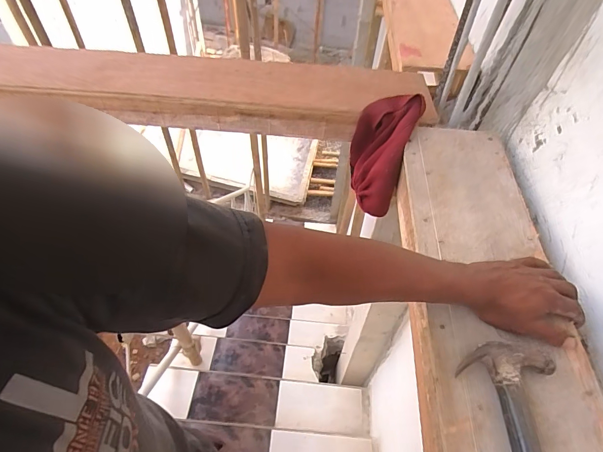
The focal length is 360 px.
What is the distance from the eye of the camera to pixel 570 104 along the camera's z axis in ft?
1.809

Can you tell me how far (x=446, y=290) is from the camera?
0.391 m

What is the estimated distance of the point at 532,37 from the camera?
0.671 metres

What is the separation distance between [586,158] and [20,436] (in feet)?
2.171

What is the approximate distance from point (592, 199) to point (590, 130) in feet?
0.318

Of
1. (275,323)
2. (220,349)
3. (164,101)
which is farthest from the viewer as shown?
(275,323)

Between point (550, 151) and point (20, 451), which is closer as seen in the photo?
point (20, 451)

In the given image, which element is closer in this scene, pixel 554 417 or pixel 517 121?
pixel 554 417

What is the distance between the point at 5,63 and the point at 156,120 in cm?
32.2

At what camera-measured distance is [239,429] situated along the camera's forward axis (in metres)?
1.407

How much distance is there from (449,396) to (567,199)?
1.195 feet

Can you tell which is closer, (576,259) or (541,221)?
(576,259)

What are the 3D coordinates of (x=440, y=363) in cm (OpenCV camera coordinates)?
(15.5, 15.4, 40.1)

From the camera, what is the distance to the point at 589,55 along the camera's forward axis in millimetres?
531

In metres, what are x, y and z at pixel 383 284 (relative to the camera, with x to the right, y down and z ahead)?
(0.082, 0.058, 0.356)

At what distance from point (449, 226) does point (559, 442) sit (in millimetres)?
280

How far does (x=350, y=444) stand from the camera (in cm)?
140.3

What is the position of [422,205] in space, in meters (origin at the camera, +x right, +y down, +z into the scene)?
(0.189, -0.032, 0.560)

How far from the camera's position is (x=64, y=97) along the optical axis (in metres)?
0.677

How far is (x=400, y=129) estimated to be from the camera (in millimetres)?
681

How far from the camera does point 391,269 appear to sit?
360mm

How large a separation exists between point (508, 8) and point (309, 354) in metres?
1.754

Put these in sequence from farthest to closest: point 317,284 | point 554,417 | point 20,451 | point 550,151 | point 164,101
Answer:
point 164,101 > point 550,151 > point 554,417 > point 317,284 > point 20,451
